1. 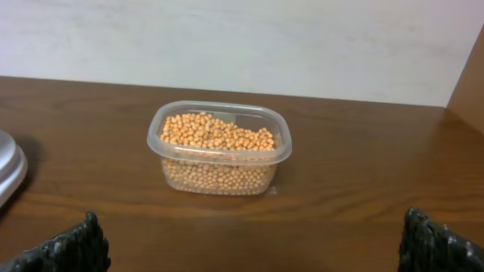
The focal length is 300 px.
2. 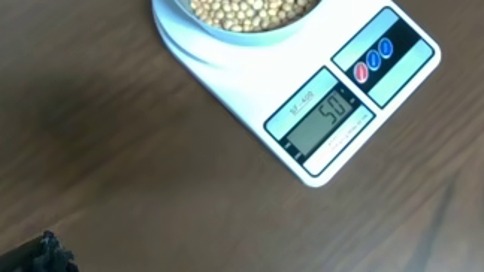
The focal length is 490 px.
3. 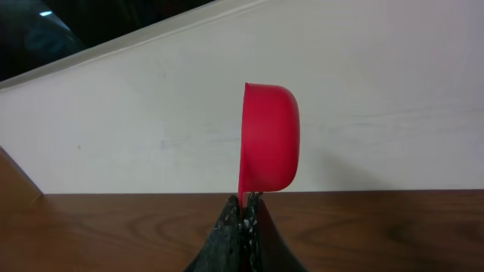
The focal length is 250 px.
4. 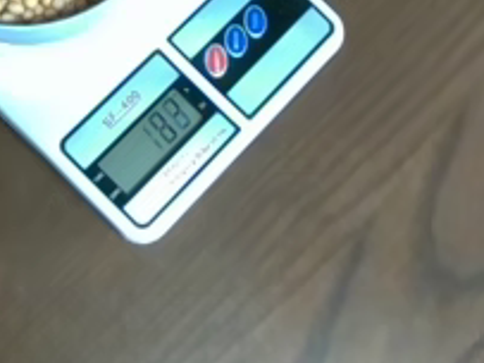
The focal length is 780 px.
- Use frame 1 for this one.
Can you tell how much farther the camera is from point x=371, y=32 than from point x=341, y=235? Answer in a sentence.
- Depth difference is 27.0cm.
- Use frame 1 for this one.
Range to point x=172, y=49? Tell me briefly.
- 56.8cm.
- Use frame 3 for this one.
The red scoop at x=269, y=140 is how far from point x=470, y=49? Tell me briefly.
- Roughly 36.6cm.
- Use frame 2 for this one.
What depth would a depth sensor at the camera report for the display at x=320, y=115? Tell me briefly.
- 35.6cm, roughly.
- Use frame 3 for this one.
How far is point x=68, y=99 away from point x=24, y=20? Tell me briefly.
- Close to 28.7cm.
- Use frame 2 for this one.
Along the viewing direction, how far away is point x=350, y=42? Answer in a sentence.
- I'd estimate 36.6cm.
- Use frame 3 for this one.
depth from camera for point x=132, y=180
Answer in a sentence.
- That's 64.6cm.
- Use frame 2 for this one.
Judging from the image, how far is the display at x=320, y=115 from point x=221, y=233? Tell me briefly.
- 11.1cm
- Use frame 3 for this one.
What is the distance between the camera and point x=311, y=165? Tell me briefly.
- Close to 45.9cm.
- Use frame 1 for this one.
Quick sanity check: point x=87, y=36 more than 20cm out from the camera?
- yes
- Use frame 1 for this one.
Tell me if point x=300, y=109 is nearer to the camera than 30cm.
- no
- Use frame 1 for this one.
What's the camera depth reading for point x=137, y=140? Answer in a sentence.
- I'd say 43.6cm.
